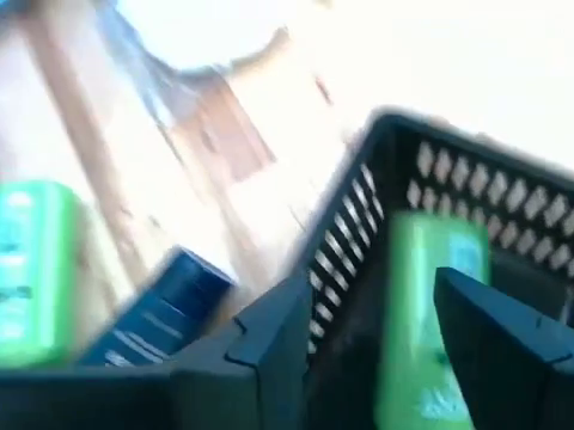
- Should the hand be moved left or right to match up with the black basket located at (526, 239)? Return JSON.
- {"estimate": "right"}
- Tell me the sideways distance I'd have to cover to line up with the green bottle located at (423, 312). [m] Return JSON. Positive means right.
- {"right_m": 0.018}
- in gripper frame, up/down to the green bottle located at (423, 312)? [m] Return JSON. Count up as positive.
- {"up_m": -0.024}
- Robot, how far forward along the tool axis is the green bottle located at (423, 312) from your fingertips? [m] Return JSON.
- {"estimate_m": 0.020}
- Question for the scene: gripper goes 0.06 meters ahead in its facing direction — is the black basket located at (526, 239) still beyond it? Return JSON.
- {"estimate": false}
